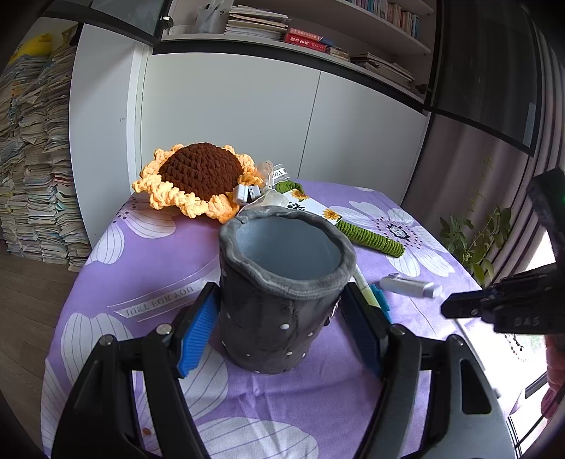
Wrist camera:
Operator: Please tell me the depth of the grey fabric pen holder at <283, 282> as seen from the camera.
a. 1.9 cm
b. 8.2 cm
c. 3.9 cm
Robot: b.
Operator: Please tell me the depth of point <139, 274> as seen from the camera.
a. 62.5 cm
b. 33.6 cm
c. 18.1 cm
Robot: c.
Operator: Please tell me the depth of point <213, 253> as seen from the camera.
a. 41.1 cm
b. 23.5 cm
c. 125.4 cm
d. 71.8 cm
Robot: b.
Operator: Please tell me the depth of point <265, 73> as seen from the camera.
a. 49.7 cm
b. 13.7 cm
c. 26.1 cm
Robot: a.
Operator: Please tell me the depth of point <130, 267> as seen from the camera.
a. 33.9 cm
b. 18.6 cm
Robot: b.
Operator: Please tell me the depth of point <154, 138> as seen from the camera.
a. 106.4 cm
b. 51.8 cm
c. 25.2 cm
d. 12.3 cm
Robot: b.
